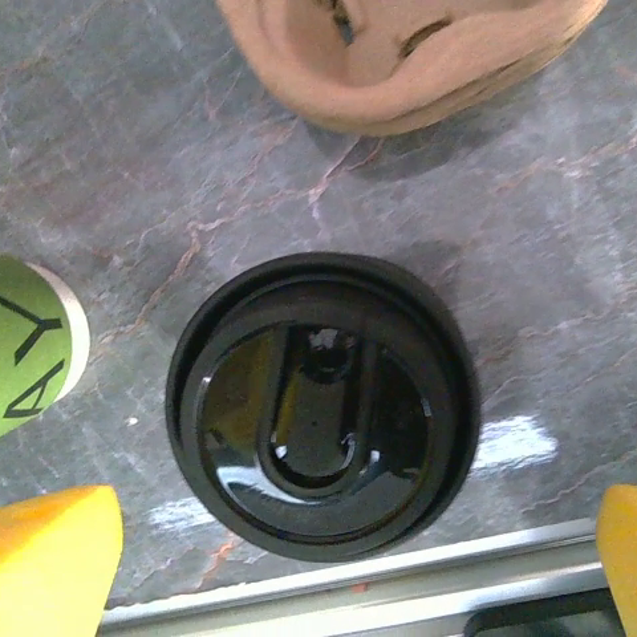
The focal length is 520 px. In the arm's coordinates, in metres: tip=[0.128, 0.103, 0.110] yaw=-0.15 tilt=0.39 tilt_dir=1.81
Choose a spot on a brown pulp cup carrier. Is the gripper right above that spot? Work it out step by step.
Brown pulp cup carrier: pixel (370, 67)
Going straight down, the gripper lands at: (382, 437)
Offset right in the picture ≈ -0.010 m
Offset up in the picture ≈ 0.110 m
Picture right, in the arm's axes = (cos(yaw), sin(yaw)) = (cos(-0.15), sin(-0.15)) = (0.989, -0.149)
Picture up, in the arm's axes = (-sin(yaw), cos(yaw)) = (0.149, 0.989)
Move = offset right × picture right + offset up × picture up = -0.010 × (0.989, -0.149) + 0.110 × (0.149, 0.989) = (0.006, 0.110) m
New position = tip + move = (0.128, 0.103) + (0.006, 0.110) = (0.134, 0.213) m
Distance to move = √(0.006² + 0.110²) = 0.110 m
Lined up (within 0.02 m)? 0.110 ≥ 0.02, so no
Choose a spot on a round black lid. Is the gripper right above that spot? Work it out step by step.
Round black lid: pixel (323, 394)
Going straight down, the gripper lands at: (382, 437)
Offset right in the picture ≈ -0.015 m
Offset up in the picture ≈ 0.011 m
Picture right, in the arm's axes = (cos(yaw), sin(yaw)) = (cos(-0.15), sin(-0.15)) = (0.989, -0.149)
Picture up, in the arm's axes = (-sin(yaw), cos(yaw)) = (0.149, 0.989)
Move = offset right × picture right + offset up × picture up = -0.015 × (0.989, -0.149) + 0.011 × (0.149, 0.989) = (-0.013, 0.013) m
New position = tip + move = (0.128, 0.103) + (-0.013, 0.013) = (0.115, 0.116) m
Distance to move = √((-0.013)² + 0.013²) = 0.018 m
Lined up (within 0.02 m)? 0.018 < 0.02, so yes
